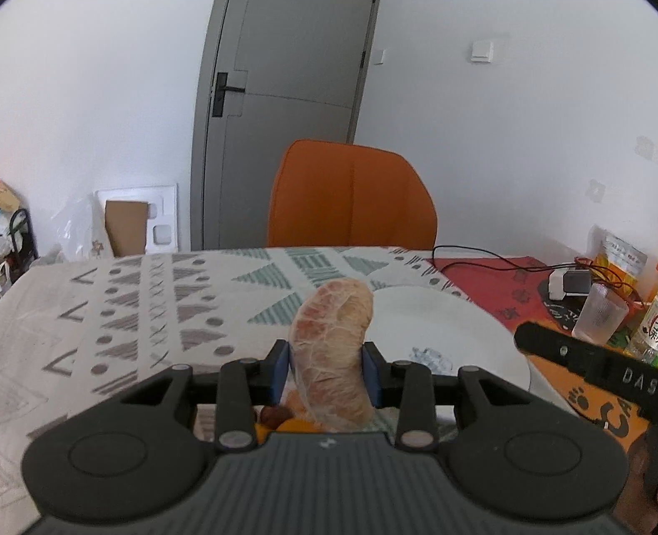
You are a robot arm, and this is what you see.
How far does the peeled orange segment at (332, 351) lie from the point of view of this shot? -> 13.5 cm
From the camera, how far is pixel (215, 98)? -> 128.8 cm
Can you measure the peeled orange segment at (332, 351) to pixel (215, 98)? -> 154.8 cm
Quick check: how far is the plate at (467, 330) from pixel (519, 402)? -> 29.9 cm
Work out which of pixel (345, 184) and pixel (479, 321) is closer to the camera. -> pixel (479, 321)
Find the distance between the plate at (467, 330) and the camera. -> 34.5 cm
Work out which of pixel (211, 216) and pixel (111, 349) is closer to the camera. -> pixel (111, 349)
